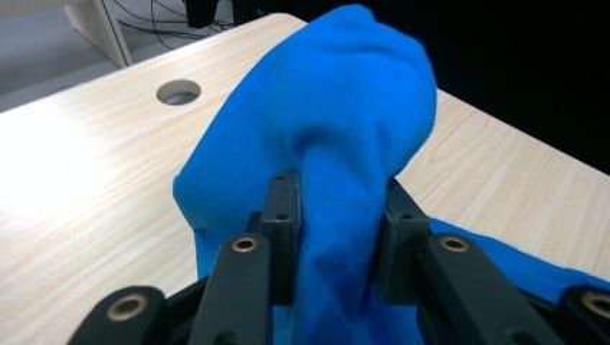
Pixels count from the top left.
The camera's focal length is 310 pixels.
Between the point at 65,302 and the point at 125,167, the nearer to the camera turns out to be the point at 65,302.
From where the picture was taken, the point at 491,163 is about 32.5 centimeters away.
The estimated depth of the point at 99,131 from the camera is 30.9 centimeters.
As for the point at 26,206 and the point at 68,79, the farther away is the point at 68,79.
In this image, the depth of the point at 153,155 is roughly 29.4 centimeters.
